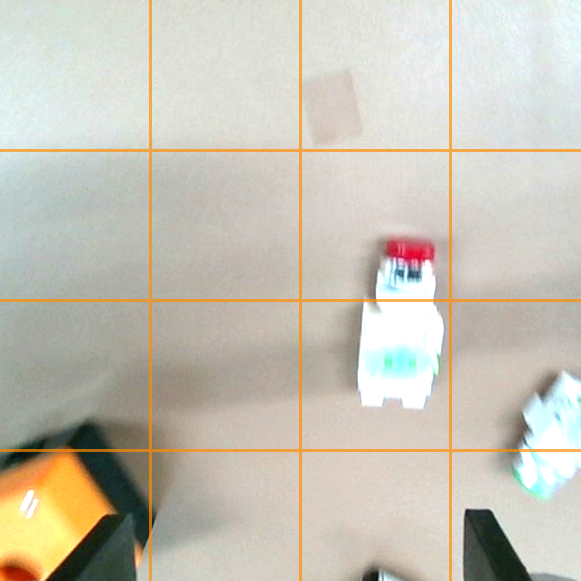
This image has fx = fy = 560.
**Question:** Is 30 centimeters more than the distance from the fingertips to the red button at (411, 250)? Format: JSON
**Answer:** {"value": true}

